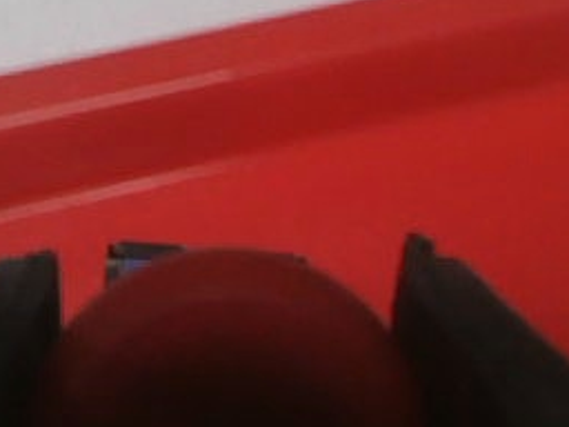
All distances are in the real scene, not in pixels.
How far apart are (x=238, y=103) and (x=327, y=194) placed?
3.5 centimetres

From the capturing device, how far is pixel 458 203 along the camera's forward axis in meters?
0.263

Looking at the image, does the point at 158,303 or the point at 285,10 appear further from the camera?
the point at 285,10

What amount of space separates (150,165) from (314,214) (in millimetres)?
40

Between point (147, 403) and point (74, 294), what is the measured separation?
6.16 inches

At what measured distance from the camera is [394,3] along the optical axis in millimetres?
241

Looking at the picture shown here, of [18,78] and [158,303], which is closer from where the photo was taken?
[158,303]

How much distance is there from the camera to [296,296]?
101 mm

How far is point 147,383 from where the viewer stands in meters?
0.099

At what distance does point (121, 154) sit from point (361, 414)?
0.153m

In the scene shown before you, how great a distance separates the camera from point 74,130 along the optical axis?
9.20 inches

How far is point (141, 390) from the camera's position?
9.9 cm

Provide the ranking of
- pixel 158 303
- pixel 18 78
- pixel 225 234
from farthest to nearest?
pixel 225 234 → pixel 18 78 → pixel 158 303

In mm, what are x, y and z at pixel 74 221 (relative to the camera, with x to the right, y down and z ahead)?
(-49, 2, 253)

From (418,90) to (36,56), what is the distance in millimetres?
93

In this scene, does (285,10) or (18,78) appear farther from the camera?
(285,10)

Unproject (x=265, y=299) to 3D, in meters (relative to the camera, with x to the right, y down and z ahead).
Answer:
(-0.002, 0.008, 0.100)

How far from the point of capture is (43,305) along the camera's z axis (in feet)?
0.352

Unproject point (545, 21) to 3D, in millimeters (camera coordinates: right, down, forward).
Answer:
(59, -43, 247)

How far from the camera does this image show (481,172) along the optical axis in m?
0.266

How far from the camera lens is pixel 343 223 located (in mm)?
259

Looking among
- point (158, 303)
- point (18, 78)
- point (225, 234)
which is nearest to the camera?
point (158, 303)
